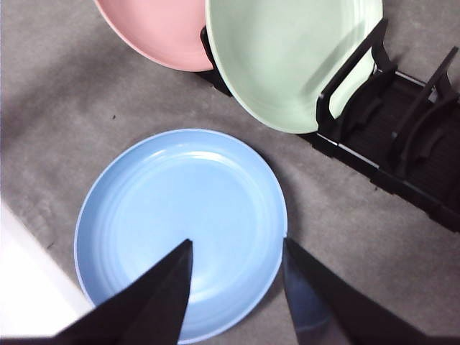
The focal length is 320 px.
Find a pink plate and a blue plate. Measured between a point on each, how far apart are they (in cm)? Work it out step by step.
Pink plate: at (162, 29), depth ≈ 36.3 cm
Blue plate: at (197, 185), depth ≈ 33.3 cm
Gap in the image plane ≈ 17.8 cm
Depth gap = 36.3 − 33.3 = 3.0 cm
Total distance = √(gap in the image plane² + depth gap²) = √(17.8² + 3.0²) = 18.1 cm
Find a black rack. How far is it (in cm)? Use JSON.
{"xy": [395, 132], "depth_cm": 24.6}
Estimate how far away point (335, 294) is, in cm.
8.0
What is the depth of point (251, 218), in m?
0.310
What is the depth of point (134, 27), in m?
0.353
